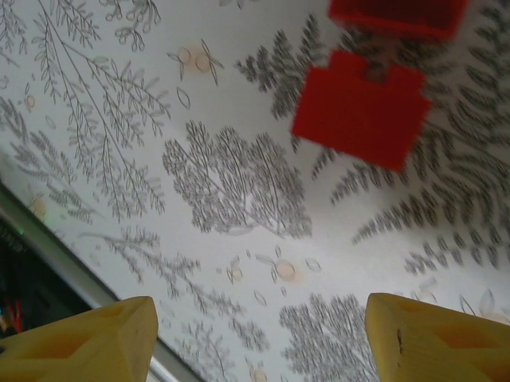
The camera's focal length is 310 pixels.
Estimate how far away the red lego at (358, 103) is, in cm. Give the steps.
True span ≈ 3.1 cm
Endpoints: (306, 84), (420, 127)
Span in pixels = √((420 - 306)² + (127 - 84)²) = 122 px
Depth = focal length × true span / span in pixels = 310 × 3.1 / 122 = 7.9 cm
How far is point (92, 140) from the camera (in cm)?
16.2
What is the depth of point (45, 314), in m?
0.221
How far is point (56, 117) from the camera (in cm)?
16.7
